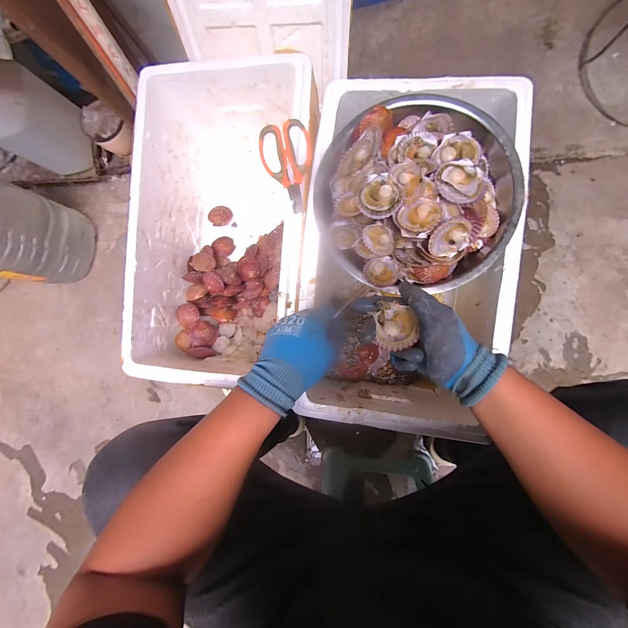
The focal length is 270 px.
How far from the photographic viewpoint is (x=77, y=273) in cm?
92.0

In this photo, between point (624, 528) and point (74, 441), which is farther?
point (74, 441)

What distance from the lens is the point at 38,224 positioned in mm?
785

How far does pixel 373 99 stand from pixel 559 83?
0.63 m

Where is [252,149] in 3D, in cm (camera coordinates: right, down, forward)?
(-17.9, -48.2, 79.2)

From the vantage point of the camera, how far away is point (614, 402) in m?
0.31

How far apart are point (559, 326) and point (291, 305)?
73.3 centimetres

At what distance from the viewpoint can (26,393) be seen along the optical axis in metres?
0.98

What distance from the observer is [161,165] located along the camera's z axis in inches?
25.49

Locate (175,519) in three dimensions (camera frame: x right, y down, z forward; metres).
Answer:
(-0.126, 0.188, 0.246)

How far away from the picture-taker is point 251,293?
0.76 metres

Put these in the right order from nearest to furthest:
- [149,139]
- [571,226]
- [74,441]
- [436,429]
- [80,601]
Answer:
[80,601]
[436,429]
[149,139]
[571,226]
[74,441]

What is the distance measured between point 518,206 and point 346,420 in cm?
51.1

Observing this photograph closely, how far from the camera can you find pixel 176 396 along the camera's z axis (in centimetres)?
88.3

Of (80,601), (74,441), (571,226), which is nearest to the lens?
(80,601)

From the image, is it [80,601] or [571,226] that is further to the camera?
[571,226]

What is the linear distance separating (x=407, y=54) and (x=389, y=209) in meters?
0.67

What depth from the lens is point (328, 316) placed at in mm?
356

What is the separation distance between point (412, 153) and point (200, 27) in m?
0.59

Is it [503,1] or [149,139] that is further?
[503,1]

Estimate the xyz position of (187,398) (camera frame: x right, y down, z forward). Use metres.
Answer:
(-0.402, 0.268, 0.858)

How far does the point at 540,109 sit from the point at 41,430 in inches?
75.02

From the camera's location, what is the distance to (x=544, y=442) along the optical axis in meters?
0.27
